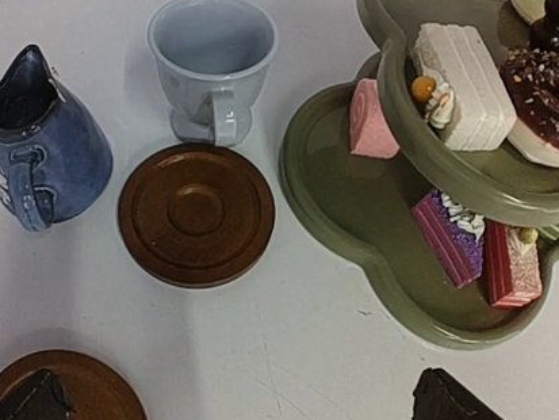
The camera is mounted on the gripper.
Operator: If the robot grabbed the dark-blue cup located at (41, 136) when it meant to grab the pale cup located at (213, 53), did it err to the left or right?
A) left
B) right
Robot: A) left
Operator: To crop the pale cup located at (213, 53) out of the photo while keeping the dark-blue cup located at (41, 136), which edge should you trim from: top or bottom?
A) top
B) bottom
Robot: A) top
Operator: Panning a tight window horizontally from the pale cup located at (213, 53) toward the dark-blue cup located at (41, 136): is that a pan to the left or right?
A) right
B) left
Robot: B) left
